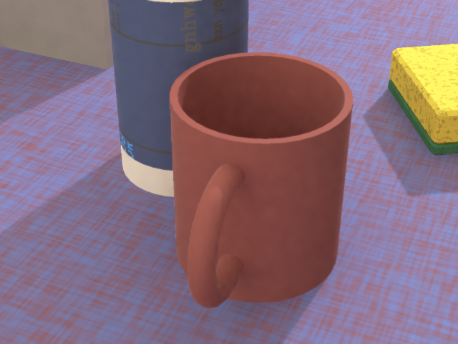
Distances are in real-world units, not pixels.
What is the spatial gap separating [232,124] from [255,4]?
0.760ft

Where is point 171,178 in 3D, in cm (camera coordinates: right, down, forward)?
(-2.7, 0.3, 37.8)

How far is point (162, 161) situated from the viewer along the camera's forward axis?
373 millimetres

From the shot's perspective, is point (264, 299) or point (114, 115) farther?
point (114, 115)

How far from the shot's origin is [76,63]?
0.493 metres

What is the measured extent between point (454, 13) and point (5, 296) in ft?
1.200

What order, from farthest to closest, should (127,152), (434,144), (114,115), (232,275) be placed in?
(114,115), (434,144), (127,152), (232,275)

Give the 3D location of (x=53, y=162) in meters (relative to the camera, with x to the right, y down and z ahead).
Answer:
(-0.087, -0.005, 0.407)

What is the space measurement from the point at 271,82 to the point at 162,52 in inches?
1.86

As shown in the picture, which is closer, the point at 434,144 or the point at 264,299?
the point at 264,299

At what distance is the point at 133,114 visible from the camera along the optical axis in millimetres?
367

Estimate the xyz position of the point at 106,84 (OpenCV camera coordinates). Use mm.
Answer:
(-70, -50, 473)

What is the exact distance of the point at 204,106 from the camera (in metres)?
0.341

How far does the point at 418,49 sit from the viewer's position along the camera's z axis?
0.454 metres

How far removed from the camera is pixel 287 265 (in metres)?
0.318

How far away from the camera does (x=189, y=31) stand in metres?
0.336

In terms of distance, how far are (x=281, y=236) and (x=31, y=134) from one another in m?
0.177

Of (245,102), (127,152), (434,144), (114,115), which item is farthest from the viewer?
(114,115)

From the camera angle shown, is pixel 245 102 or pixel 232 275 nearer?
pixel 232 275

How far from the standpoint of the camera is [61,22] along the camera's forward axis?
48.2 cm

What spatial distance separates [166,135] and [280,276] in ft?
0.284

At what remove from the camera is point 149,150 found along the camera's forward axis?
0.373 metres
